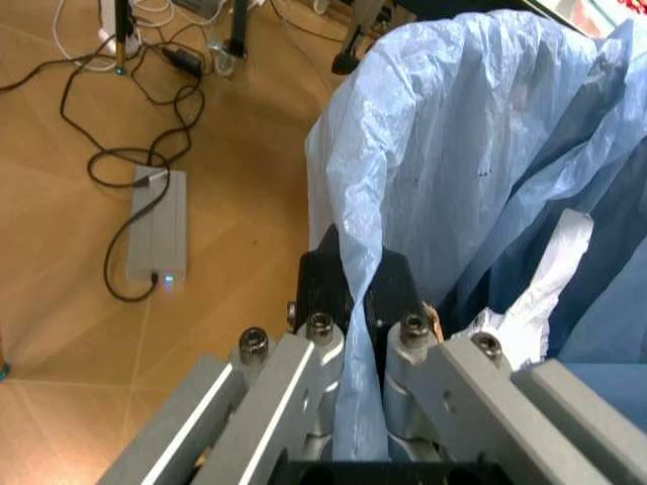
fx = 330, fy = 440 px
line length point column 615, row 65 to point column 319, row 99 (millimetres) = 1416
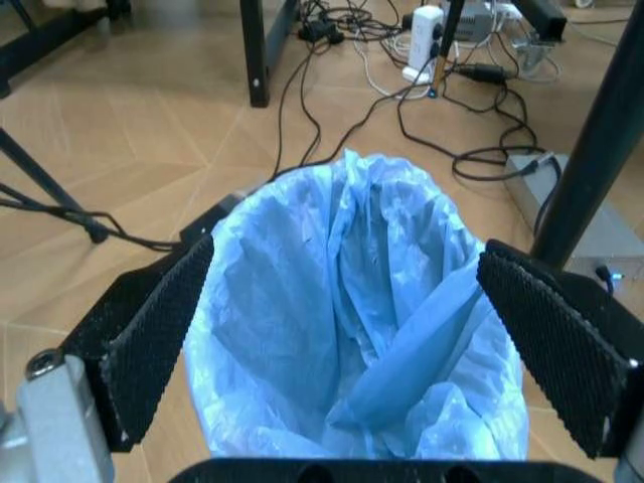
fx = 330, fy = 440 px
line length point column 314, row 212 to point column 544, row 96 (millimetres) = 1036
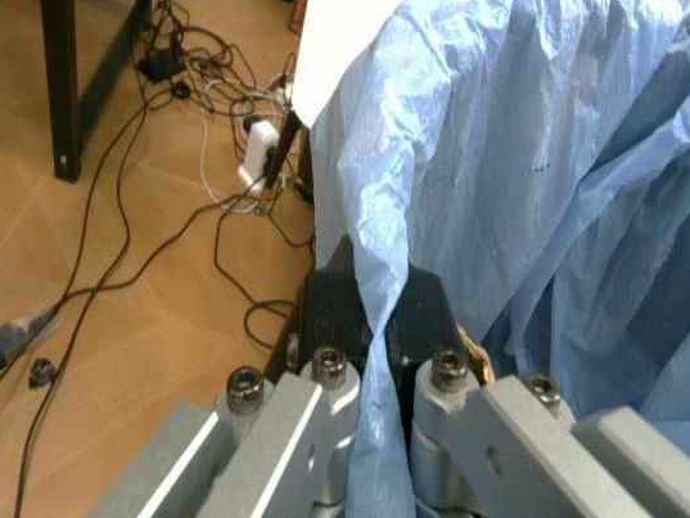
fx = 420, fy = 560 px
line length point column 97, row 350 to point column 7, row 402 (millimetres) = 173
